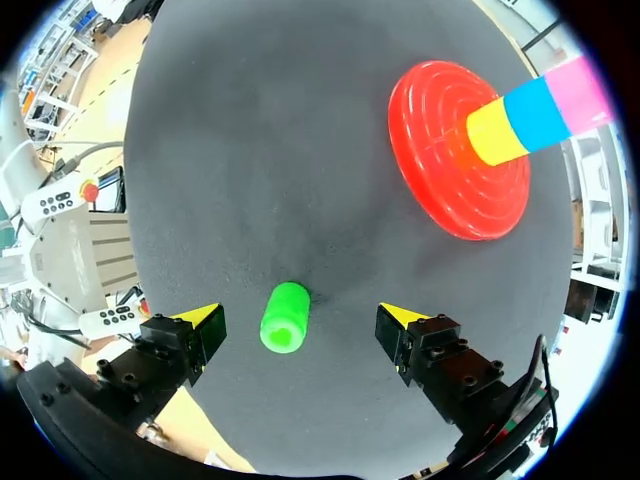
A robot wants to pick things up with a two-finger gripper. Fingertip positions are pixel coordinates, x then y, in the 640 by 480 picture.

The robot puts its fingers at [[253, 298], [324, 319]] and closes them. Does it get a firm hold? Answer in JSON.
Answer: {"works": true}

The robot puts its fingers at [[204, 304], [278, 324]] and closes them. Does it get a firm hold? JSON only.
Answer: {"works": false, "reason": "finger_hits_object"}

